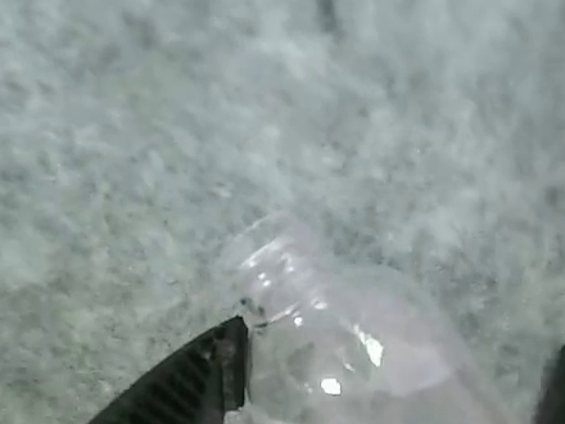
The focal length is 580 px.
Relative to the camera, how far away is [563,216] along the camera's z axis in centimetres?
12.1

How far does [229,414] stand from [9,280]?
5.9 centimetres

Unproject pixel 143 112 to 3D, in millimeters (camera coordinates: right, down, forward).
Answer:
(-27, -19, 116)

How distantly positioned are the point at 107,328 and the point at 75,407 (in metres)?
0.026

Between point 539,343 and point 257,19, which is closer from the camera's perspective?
point 257,19

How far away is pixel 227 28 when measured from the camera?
10.9 cm

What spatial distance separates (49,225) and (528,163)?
0.101 m

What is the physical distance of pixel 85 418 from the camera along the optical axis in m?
0.145

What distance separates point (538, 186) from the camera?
118 millimetres

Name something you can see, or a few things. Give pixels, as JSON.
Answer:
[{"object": "clear uncapped bottle", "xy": [365, 380]}]

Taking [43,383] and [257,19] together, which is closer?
[257,19]

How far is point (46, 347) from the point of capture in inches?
5.43

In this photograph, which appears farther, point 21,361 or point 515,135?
point 21,361

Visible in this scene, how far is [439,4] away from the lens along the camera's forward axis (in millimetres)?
107

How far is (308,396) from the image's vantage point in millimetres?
127

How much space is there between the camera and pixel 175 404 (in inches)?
4.04

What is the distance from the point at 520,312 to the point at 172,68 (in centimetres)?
9.2

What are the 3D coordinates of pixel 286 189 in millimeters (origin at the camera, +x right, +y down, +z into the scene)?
(1, -5, 120)
